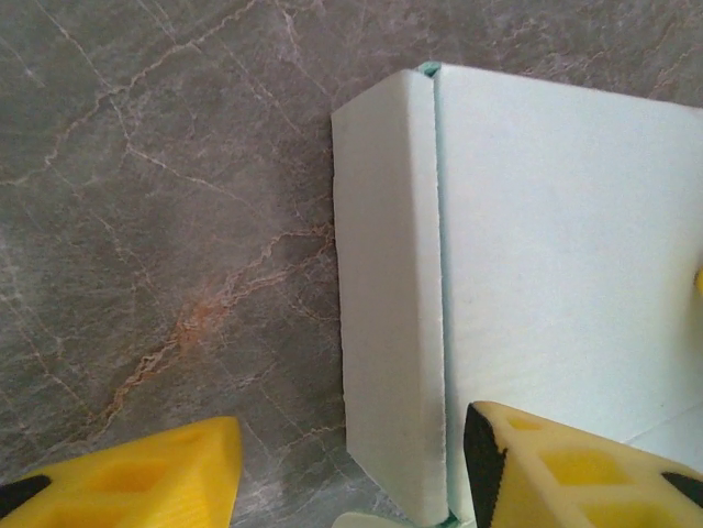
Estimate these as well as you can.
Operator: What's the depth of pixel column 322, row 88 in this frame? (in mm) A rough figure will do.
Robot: Somewhere near 122 mm.
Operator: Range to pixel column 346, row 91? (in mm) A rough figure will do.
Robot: 126 mm or so.
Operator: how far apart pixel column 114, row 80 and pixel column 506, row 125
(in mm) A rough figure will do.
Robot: 92 mm or so.
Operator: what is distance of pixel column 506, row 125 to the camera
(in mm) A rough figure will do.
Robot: That's 102 mm.
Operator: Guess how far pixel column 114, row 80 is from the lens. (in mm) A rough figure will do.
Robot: Close to 98 mm.
